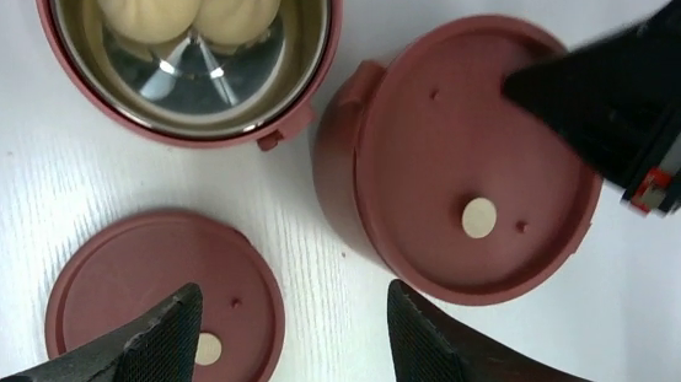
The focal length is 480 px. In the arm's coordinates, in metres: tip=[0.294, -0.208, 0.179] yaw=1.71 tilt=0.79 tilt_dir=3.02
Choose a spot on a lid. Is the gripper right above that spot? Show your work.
Lid: at (477, 202)
Spot straight below the gripper: (228, 232)
Gap right in the image ≈ 0.117 m
Gap up in the image ≈ 0.021 m
Image right, in the arm's axes = (cos(yaw), sin(yaw)) = (cos(1.71), sin(1.71)) = (-0.139, 0.990)
Image up, in the arm's axes = (-sin(yaw), cos(yaw)) = (-0.990, -0.139)
Move = gap right × image right + gap up × image up = 0.117 × (-0.139, 0.990) + 0.021 × (-0.990, -0.139) = (-0.037, 0.113) m
Target = tip + move = (0.294, -0.208) + (-0.037, 0.113) = (0.257, -0.095) m
Distance to move = √((-0.037)² + 0.113²) = 0.119 m
Lined up (within 0.02 m)? 0.119 ≥ 0.02, so no
